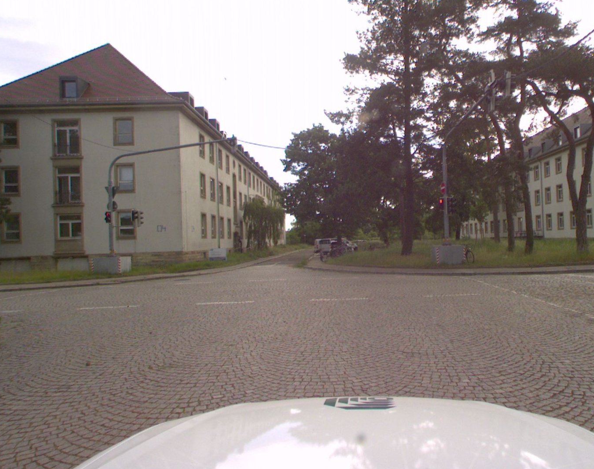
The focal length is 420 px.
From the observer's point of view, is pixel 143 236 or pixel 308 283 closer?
pixel 308 283

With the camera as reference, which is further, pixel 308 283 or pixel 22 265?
pixel 22 265

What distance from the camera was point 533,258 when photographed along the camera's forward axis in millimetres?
19251

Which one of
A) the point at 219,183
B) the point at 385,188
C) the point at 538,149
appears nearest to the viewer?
the point at 385,188

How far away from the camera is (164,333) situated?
7924 mm

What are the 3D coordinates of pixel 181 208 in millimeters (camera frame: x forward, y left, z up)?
(33254, 8375, 1904)

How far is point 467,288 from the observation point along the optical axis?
1194 cm

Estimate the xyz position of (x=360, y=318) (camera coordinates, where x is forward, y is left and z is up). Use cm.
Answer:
(823, -128, -162)

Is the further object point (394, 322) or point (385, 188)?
point (385, 188)

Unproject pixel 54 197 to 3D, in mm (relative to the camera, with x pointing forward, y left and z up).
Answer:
(34162, 17615, 2689)

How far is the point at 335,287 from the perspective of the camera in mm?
13670

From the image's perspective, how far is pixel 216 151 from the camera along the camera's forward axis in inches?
1695

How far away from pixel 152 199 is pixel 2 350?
2691cm

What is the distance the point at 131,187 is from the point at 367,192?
2146 cm

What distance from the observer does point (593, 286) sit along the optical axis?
1093 cm

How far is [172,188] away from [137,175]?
2.76 metres

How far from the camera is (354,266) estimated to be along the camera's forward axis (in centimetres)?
2351

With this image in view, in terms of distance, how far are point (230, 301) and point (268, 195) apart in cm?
6382

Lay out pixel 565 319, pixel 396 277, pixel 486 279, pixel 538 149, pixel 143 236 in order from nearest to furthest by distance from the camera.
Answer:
1. pixel 565 319
2. pixel 486 279
3. pixel 396 277
4. pixel 143 236
5. pixel 538 149

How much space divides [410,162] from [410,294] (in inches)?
750

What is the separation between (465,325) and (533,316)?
65.0 inches

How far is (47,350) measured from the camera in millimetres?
7198

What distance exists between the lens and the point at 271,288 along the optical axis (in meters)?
14.3
